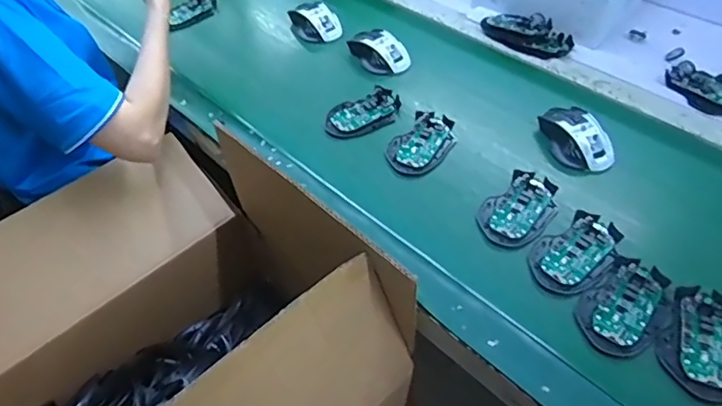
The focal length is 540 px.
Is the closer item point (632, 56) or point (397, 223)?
point (397, 223)

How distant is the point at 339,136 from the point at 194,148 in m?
0.244

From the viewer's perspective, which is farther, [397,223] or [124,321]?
[124,321]

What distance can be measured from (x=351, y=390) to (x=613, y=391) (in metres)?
0.258

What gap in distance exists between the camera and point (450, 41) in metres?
0.892

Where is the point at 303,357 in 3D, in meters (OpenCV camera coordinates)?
(-0.057, 0.155, 0.541)

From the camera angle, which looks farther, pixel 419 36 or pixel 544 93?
pixel 419 36

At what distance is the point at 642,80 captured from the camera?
2.620 ft

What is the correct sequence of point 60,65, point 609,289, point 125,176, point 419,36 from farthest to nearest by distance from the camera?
point 419,36, point 125,176, point 60,65, point 609,289

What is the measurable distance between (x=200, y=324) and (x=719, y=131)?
0.799 m

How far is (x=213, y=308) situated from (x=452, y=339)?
1.567ft

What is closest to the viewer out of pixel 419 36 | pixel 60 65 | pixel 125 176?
pixel 60 65

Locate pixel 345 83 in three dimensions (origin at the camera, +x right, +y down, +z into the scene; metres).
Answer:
(-0.025, -0.185, 0.832)

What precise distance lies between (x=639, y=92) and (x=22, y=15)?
819 millimetres

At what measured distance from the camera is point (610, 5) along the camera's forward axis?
839 mm

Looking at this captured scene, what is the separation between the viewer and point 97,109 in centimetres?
66.8

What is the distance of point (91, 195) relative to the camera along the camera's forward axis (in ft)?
2.528

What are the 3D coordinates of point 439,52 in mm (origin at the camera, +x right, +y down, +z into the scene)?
(126, -242, 867)

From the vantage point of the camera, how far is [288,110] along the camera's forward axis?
31.76 inches

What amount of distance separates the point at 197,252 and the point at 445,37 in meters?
0.544

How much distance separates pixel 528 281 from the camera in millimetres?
582

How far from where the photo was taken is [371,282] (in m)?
0.558

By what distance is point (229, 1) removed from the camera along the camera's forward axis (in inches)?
43.53
